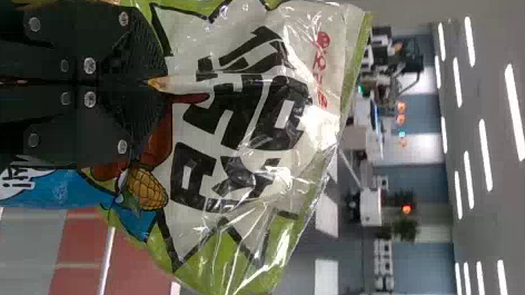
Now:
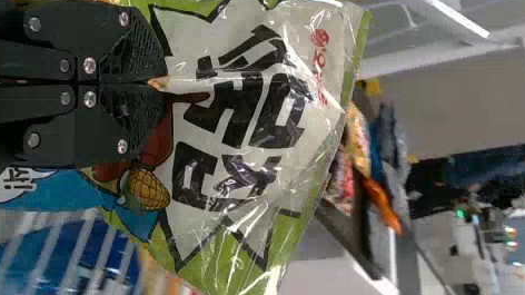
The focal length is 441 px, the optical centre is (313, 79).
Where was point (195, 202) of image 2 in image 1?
moved
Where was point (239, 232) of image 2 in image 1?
moved
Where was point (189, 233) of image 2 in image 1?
moved
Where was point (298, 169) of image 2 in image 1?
moved
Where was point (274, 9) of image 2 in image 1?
moved
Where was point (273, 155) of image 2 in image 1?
moved
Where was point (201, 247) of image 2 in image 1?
moved
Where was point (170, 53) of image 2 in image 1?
moved
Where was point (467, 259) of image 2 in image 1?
[361, 131]
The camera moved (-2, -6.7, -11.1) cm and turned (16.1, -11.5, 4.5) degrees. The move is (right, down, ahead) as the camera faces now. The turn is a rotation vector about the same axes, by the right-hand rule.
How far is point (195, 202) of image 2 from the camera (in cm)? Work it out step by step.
Match in image 1: it moved, so can't triangulate
Depth by eye ~ 15.5 cm
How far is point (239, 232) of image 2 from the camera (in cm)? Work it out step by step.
Match in image 1: it moved, so can't triangulate
Depth by eye ~ 15.8 cm
